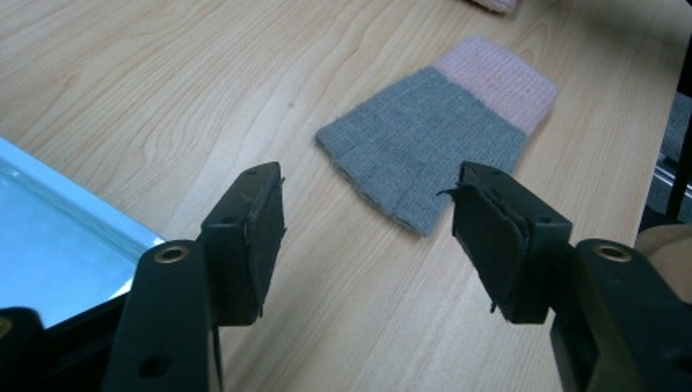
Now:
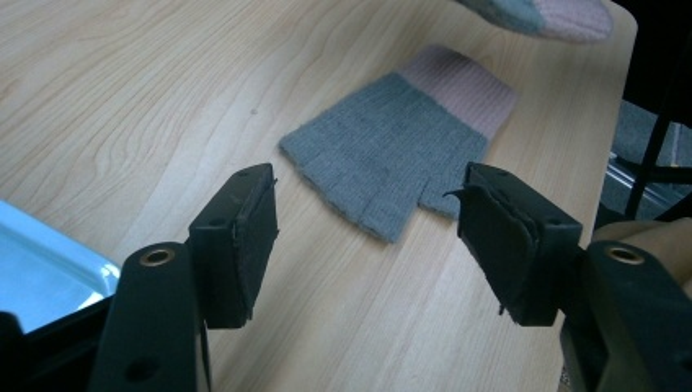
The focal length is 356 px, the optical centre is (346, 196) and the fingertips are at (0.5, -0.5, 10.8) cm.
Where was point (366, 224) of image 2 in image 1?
[400, 217]
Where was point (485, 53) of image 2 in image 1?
[525, 46]
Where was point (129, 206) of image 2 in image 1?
[174, 193]
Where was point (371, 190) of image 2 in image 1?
[406, 183]
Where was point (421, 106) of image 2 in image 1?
[458, 100]
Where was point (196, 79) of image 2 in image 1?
[237, 72]
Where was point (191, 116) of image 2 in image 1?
[232, 108]
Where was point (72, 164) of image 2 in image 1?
[124, 152]
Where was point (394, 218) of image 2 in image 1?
[427, 211]
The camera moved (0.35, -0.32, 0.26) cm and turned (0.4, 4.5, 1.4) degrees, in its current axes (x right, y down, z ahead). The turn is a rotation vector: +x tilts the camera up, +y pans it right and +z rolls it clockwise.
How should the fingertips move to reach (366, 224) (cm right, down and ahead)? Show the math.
Same point in image 1: (400, 217)
Lens distortion: small
With the camera's turn undone = (400, 217) rotated by (-0.4, -4.5, -1.4) degrees = (372, 218)
Parallax in x = 372 - 366 = 6 px, too small to triangulate
Estimated depth ≈ 20.3 cm
Right of the camera = (x - centre x) * depth / focal length = (366 - 346) * 20.3 / 356 = 1.1 cm
Down from the camera = (y - centre y) * depth / focal length = (224 - 196) * 20.3 / 356 = 1.6 cm
Offset = (right, down, depth) - fingertips = (1.1, 1.6, 20.3) - (0.5, -0.5, 10.8) = (0.6, 2.1, 9.5) cm
Between the fingers? no
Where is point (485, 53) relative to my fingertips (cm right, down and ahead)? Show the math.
Same point in image 1: (525, 46)
Lens distortion: small
With the camera's turn undone = (525, 46) rotated by (-0.4, -4.5, -1.4) degrees = (487, 50)
Parallax in y = 50 - 53 = -3 px, too small to triangulate
Estimated depth ≈ 29.9 cm
Right of the camera ≈ 11.8 cm
Down from the camera ≈ -12.1 cm
Offset = (right, down, depth) - fingertips = (11.8, -12.1, 29.9) - (0.5, -0.5, 10.8) = (11.3, -11.6, 19.1) cm
Between the fingers? no
